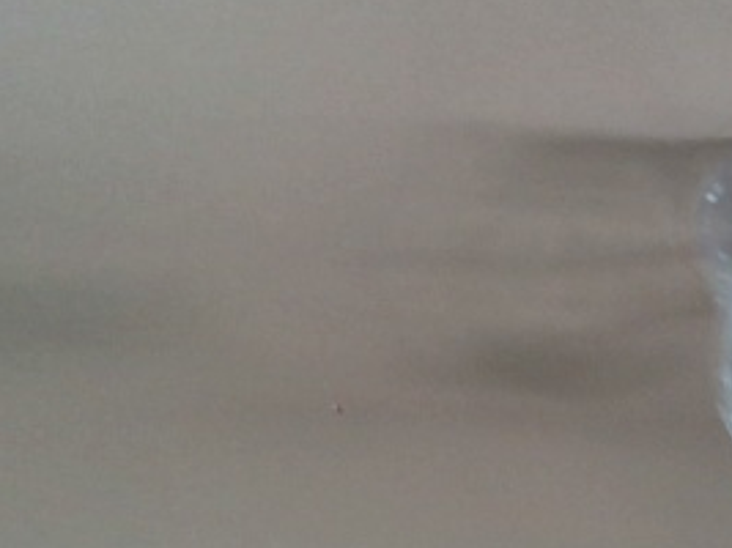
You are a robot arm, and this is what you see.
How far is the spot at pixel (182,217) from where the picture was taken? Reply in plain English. Around 0.406 meters.
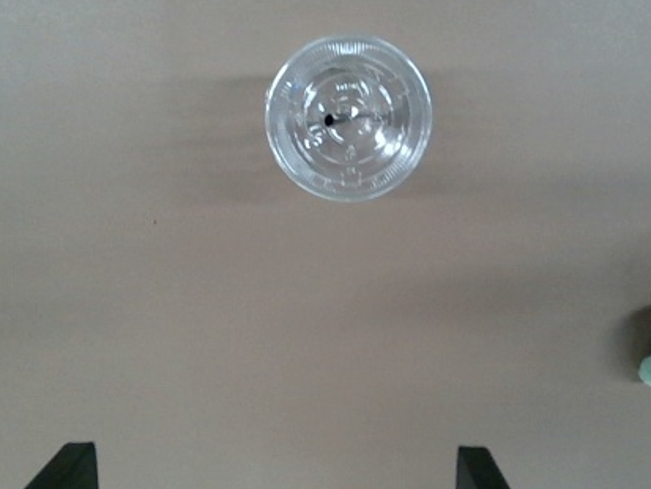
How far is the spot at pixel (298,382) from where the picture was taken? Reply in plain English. Around 0.568 meters.
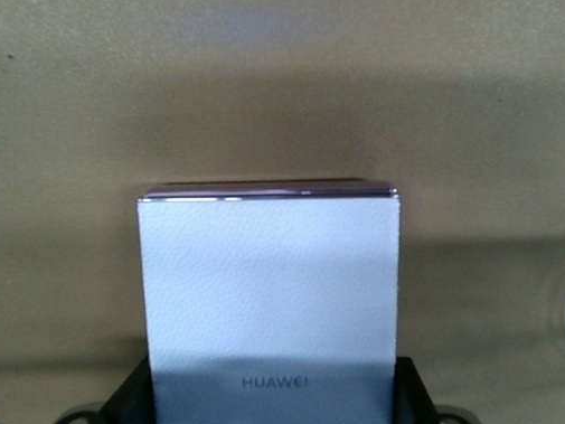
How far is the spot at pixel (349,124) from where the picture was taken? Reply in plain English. Around 0.133 meters.
